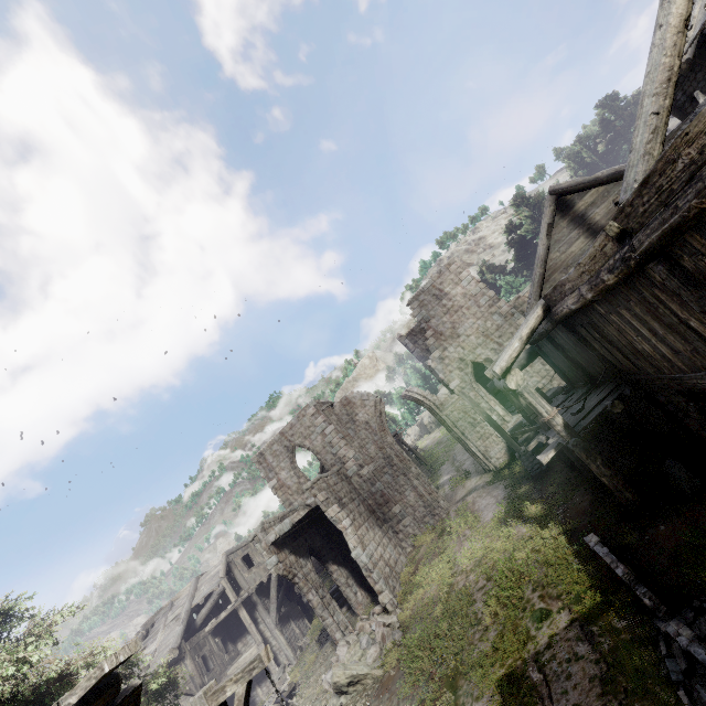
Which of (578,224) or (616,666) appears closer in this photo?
(616,666)

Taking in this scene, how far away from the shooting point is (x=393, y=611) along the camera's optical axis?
15195 millimetres

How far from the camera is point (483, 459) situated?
20312mm

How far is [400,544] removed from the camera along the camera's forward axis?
66.9ft

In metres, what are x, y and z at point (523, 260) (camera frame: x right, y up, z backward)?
(26.27, 14.20, -54.41)

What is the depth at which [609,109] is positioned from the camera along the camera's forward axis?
56.6 meters

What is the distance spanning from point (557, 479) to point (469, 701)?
8144 millimetres

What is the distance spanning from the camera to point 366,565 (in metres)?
16.0

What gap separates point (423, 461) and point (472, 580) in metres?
26.2

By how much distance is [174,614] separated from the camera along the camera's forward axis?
75.6ft

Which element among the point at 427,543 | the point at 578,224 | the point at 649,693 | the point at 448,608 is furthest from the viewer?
the point at 427,543

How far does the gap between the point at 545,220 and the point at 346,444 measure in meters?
16.0

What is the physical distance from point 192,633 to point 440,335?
24.4 meters

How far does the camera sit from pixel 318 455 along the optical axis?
895 inches

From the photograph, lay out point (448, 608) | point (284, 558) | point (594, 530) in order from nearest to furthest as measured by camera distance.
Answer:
1. point (594, 530)
2. point (448, 608)
3. point (284, 558)

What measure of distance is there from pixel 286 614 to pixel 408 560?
13381 millimetres

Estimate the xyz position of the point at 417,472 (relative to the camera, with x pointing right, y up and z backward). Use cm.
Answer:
(391, -726, -2141)

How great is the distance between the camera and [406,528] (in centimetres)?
2052

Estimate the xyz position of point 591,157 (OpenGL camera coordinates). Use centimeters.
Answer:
(4085, 3349, -6038)

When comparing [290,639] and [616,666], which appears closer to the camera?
[616,666]

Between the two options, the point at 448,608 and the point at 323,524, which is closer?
the point at 448,608

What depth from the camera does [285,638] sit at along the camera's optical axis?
23922 mm

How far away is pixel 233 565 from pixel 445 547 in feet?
54.8
